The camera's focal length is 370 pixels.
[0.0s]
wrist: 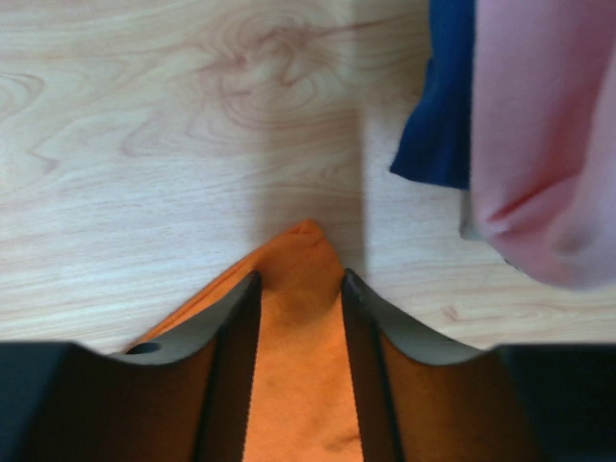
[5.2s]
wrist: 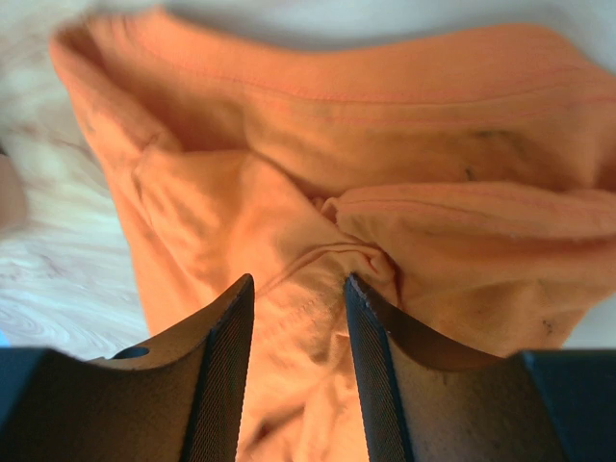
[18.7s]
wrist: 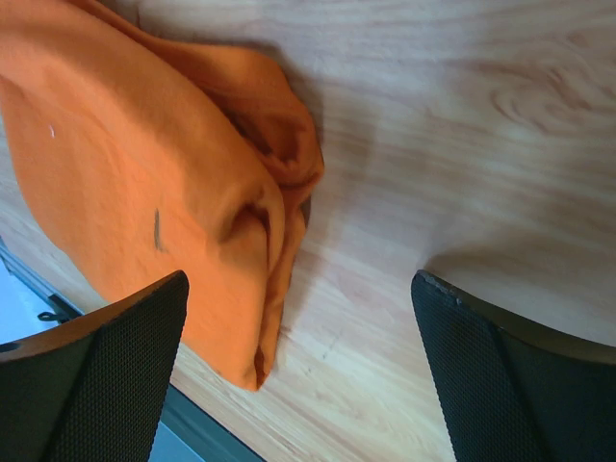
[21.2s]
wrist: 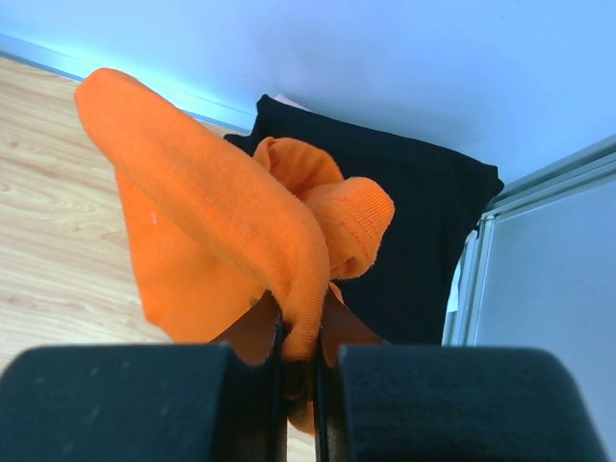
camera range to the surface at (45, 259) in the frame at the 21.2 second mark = 404 mm.
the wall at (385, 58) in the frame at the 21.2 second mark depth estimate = 322 mm.
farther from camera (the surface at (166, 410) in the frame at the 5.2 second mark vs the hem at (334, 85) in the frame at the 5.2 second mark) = The hem at (334, 85) in the frame at the 5.2 second mark.
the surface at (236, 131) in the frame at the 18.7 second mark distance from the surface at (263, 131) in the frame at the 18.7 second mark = 11 mm.
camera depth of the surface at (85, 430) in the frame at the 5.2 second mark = 40 mm.
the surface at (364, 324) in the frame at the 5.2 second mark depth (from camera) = 106 mm.
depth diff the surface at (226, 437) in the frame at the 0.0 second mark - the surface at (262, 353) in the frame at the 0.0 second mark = -81 mm.
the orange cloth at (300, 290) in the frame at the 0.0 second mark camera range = 154 mm.
